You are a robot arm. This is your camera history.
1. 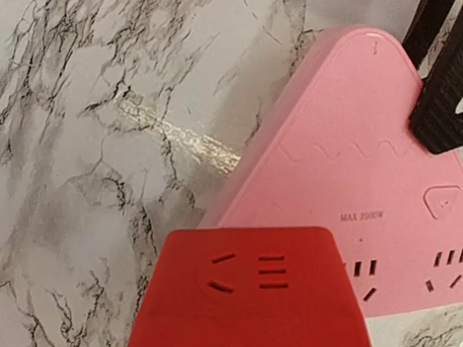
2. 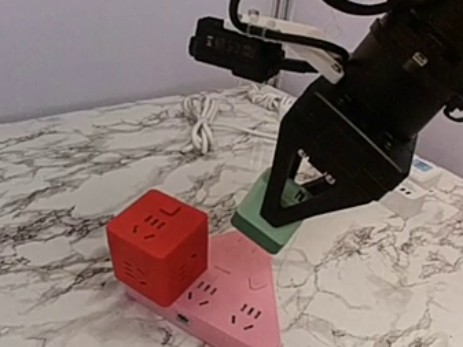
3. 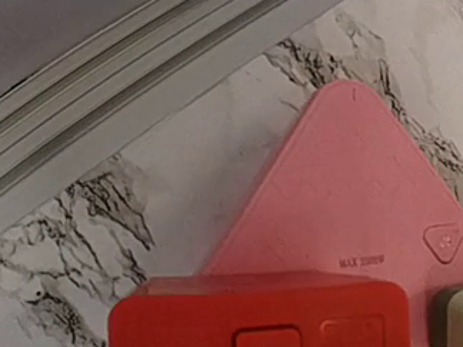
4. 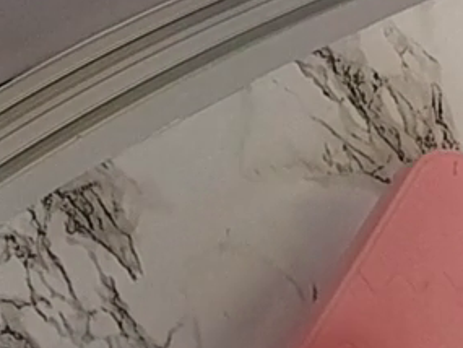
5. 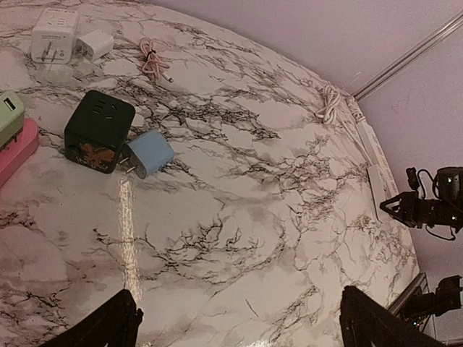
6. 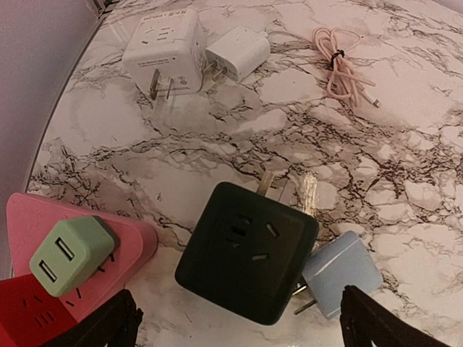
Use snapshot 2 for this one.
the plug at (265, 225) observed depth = 30.5 centimetres
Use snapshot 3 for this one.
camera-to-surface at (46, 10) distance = 22.4 centimetres
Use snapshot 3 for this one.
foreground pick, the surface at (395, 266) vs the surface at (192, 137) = The surface at (395, 266)
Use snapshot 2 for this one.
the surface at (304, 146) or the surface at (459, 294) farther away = The surface at (459, 294)
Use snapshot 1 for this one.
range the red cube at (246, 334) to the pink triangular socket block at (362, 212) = 6.6 centimetres
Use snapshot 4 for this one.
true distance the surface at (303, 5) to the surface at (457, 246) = 16.5 centimetres
